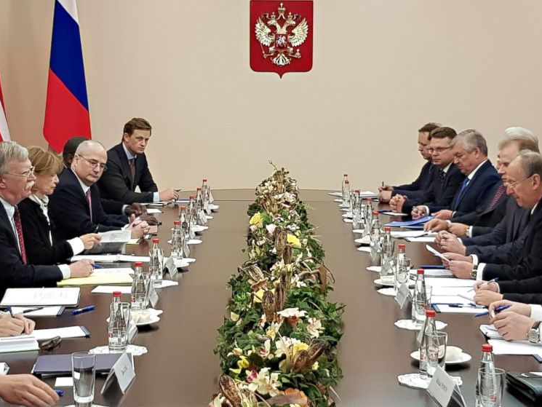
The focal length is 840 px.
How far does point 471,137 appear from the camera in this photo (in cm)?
606

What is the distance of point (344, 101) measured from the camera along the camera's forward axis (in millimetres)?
9349

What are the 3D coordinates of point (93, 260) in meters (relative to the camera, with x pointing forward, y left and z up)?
(4.47, 0.95, -0.30)

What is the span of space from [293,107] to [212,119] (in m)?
0.91

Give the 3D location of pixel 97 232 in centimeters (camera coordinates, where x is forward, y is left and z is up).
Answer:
(549, 114, -19)

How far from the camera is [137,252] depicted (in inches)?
187

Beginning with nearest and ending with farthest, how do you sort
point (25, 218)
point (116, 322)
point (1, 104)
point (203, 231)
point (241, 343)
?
point (241, 343) → point (116, 322) → point (25, 218) → point (203, 231) → point (1, 104)

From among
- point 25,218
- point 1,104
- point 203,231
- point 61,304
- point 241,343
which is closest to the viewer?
point 241,343

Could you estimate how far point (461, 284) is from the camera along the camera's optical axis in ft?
12.9

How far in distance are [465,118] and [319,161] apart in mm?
1695

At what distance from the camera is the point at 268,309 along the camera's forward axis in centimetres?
241

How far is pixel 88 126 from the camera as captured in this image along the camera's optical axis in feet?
29.1

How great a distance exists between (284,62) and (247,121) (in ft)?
2.52

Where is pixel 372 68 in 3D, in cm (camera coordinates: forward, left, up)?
(930, -113, 150)

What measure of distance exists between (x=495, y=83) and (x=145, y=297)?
694 cm

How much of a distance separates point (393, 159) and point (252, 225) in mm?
5381

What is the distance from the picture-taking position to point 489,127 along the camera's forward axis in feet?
30.6

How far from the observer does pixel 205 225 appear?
5.80 metres

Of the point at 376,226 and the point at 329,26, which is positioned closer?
the point at 376,226

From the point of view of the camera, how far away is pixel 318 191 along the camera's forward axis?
8.42 meters

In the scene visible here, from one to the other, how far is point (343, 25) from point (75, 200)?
481 cm

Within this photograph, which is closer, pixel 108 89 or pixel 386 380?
pixel 386 380
